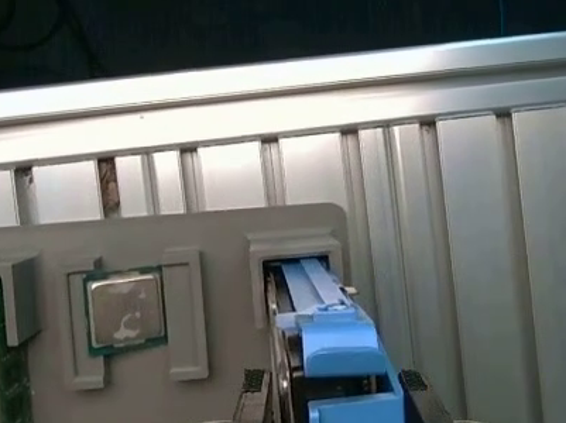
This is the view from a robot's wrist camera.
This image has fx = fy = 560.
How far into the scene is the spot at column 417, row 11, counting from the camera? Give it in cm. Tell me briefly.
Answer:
Roughly 113.2 cm.
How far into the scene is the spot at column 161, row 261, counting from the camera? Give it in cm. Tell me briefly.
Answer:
Roughly 26.2 cm.
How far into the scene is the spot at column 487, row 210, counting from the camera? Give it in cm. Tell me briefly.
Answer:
Roughly 28.3 cm.
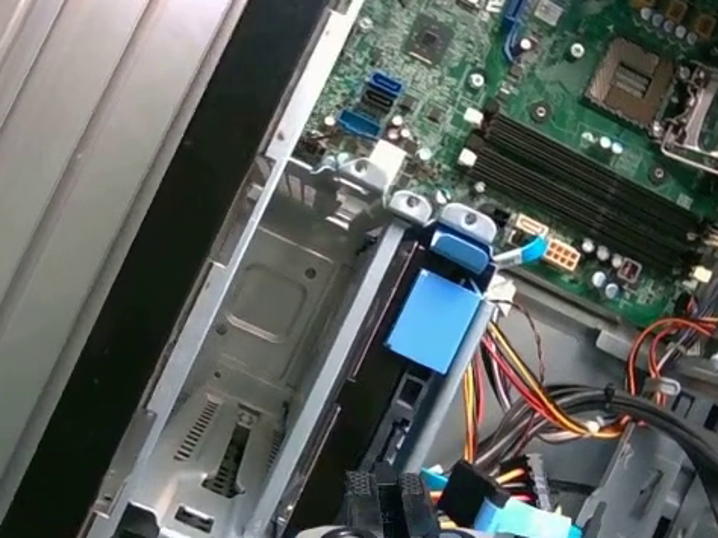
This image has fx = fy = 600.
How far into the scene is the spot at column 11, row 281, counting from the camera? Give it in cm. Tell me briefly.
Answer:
Roughly 32.5 cm.
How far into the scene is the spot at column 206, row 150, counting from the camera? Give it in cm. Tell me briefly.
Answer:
Roughly 15.8 cm.
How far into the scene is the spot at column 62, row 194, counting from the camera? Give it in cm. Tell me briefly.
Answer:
Roughly 32.6 cm.
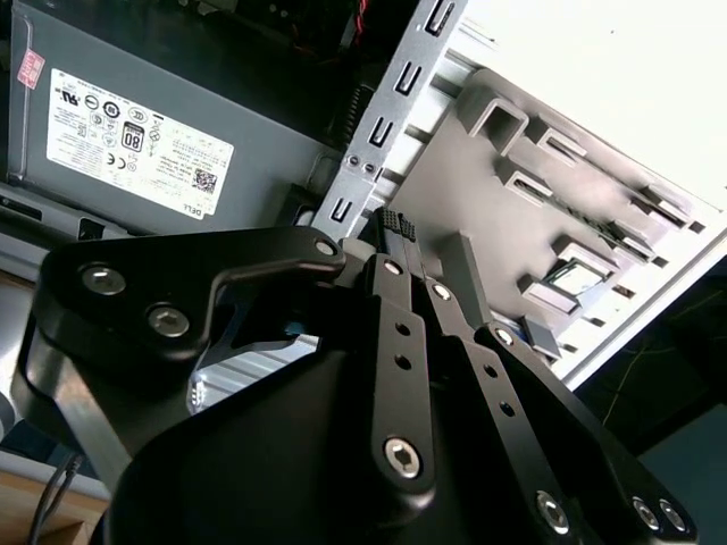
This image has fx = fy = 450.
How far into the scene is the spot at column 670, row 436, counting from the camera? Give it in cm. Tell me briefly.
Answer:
Roughly 170.4 cm.
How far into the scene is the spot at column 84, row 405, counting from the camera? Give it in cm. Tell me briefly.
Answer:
Roughly 6.8 cm.
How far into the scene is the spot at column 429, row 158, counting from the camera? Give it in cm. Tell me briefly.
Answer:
Roughly 35.3 cm.
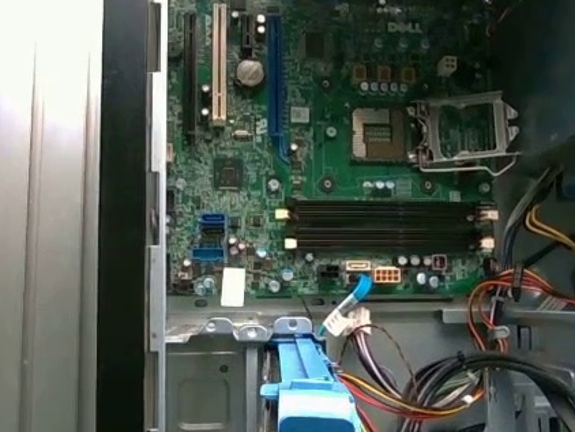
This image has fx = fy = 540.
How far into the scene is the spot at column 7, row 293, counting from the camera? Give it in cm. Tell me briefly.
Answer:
Roughly 37.8 cm.
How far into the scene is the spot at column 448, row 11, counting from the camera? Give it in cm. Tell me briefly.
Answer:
Roughly 42.4 cm.
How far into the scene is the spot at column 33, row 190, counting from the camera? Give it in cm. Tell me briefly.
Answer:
Roughly 39.1 cm.
